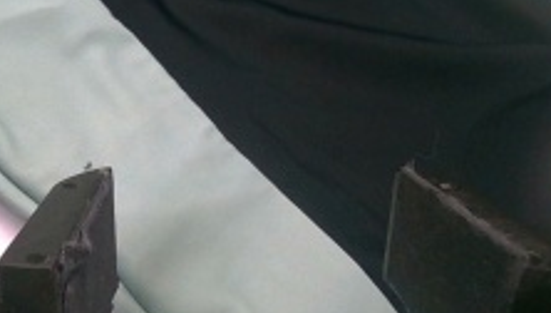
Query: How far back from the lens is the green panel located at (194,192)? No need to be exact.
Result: approx. 17 cm
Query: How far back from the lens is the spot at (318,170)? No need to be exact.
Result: approx. 19 cm
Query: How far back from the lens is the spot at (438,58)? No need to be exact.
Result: approx. 23 cm
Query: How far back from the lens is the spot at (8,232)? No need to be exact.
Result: approx. 14 cm
